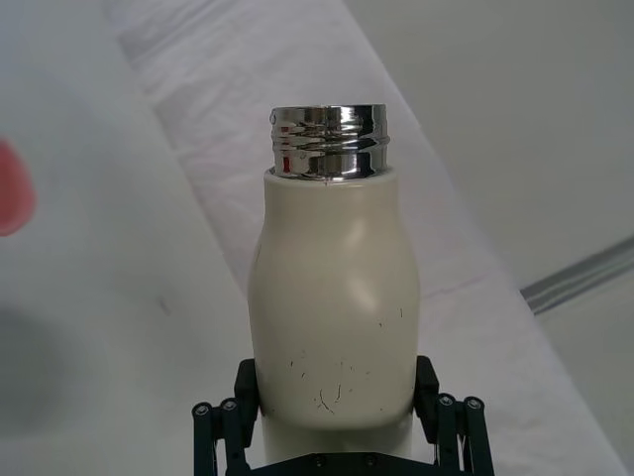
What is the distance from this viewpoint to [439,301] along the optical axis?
50.9 cm

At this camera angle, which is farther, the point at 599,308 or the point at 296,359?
the point at 599,308

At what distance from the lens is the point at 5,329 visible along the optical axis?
0.222 metres

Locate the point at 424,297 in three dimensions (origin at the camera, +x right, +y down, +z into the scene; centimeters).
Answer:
(13.5, 7.0, 51.3)

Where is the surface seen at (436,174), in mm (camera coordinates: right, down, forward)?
(151, -93, 515)

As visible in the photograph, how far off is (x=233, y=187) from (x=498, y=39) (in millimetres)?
571

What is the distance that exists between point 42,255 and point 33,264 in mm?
12

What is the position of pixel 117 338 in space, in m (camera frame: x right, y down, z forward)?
(-0.152, 0.070, 0.288)

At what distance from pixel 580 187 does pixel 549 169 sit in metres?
0.061

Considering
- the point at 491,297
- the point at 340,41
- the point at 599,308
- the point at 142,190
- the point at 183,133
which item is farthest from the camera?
the point at 599,308

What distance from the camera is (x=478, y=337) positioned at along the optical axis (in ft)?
1.634

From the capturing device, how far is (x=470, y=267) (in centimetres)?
50.1

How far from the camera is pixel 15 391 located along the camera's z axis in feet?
0.688

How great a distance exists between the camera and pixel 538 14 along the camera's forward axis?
2.326 feet

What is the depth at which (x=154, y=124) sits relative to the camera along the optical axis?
53.7 cm

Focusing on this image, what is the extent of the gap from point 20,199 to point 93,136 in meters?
0.257

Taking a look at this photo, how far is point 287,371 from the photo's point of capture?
0.138 meters

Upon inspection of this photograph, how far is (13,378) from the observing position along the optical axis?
212 mm

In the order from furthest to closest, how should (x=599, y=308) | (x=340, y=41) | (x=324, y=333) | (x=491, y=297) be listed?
(x=599, y=308)
(x=340, y=41)
(x=491, y=297)
(x=324, y=333)

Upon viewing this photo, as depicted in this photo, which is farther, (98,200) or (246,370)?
(98,200)

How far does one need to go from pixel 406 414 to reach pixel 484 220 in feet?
2.102

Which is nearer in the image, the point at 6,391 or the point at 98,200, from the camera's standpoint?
the point at 6,391

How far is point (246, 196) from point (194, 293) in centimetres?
20.8
